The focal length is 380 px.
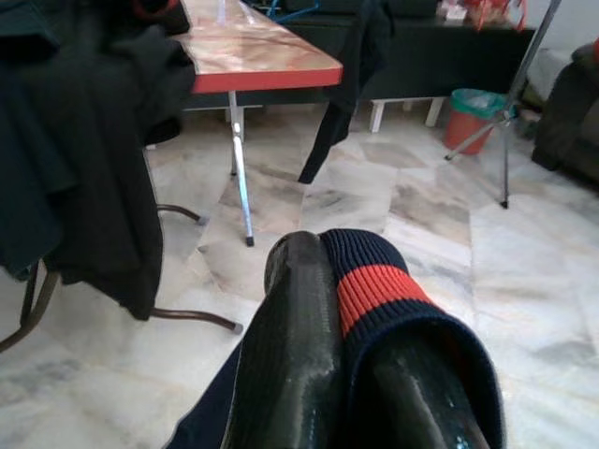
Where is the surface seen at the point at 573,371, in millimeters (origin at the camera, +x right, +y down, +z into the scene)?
(687, 380, 956)

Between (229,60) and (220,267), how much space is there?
803 mm

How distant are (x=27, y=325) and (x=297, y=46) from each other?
0.77 metres

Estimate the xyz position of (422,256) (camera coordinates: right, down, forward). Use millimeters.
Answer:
(394, 112, 1245)

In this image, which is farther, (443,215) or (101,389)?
(443,215)

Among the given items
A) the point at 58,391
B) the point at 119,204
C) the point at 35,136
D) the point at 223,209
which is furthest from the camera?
the point at 223,209

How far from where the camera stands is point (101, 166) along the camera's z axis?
1.108ft

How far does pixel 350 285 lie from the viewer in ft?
0.22

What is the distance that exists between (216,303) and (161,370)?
221mm

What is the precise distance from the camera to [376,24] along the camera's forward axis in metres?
1.05

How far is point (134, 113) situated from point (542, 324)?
1171mm

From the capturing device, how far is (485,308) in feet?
3.59

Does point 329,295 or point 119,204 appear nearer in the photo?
point 329,295

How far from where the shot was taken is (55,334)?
899 millimetres

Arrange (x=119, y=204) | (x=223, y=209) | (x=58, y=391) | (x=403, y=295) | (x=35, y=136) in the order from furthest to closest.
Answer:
(x=223, y=209)
(x=58, y=391)
(x=119, y=204)
(x=35, y=136)
(x=403, y=295)

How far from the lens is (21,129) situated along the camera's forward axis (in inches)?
11.59

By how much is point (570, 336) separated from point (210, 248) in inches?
42.09

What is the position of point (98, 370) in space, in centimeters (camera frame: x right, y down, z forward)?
(-45.9, 33.3, 84.3)

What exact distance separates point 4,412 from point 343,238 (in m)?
1.01

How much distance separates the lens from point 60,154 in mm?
319

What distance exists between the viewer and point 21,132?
29.6cm

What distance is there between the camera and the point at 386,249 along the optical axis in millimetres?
78

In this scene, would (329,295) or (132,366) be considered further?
(132,366)
